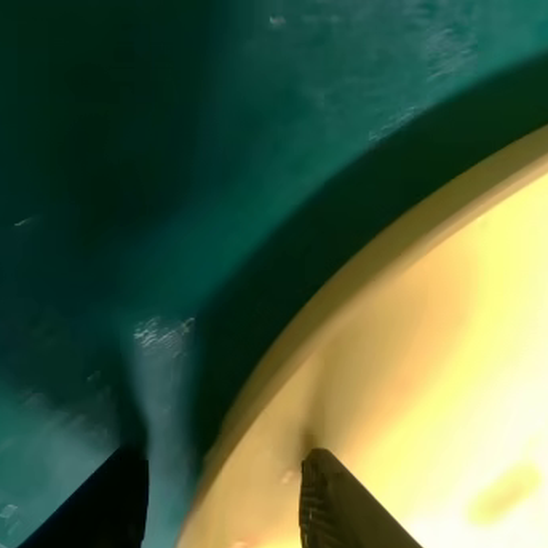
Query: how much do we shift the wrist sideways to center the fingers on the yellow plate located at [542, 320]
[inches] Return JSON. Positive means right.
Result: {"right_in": 2.5}
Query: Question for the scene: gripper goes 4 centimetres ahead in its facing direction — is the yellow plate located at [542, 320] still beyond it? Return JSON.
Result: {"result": false}
